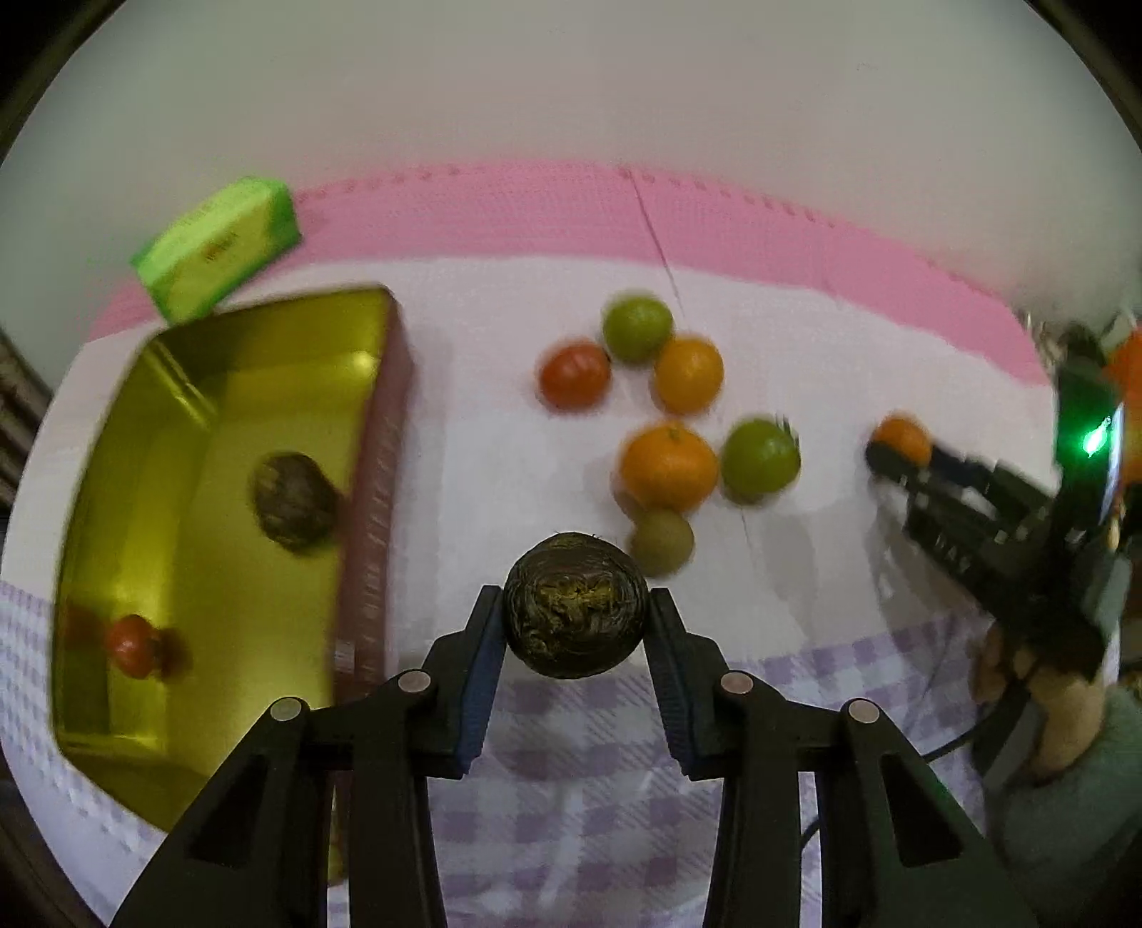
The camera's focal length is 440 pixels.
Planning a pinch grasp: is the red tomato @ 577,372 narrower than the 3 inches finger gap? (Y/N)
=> Y.
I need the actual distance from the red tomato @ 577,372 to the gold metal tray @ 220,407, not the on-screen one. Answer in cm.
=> It comes to 20.3 centimeters.
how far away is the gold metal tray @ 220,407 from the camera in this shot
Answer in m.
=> Estimated at 0.189 meters.
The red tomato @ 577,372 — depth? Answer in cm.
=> The depth is 18.7 centimeters.
